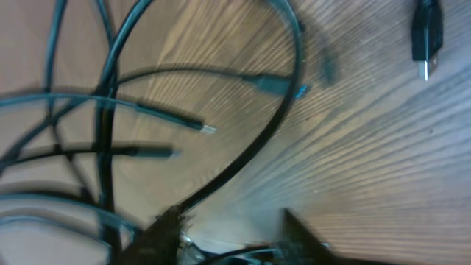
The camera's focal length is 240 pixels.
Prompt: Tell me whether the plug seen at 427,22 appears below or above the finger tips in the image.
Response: Above.

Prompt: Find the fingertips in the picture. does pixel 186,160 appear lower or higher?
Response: Higher.

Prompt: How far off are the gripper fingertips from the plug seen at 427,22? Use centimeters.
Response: Roughly 14.2 centimetres.

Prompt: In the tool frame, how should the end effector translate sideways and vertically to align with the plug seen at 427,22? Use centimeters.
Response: Right by 10.3 centimetres; up by 7.1 centimetres.

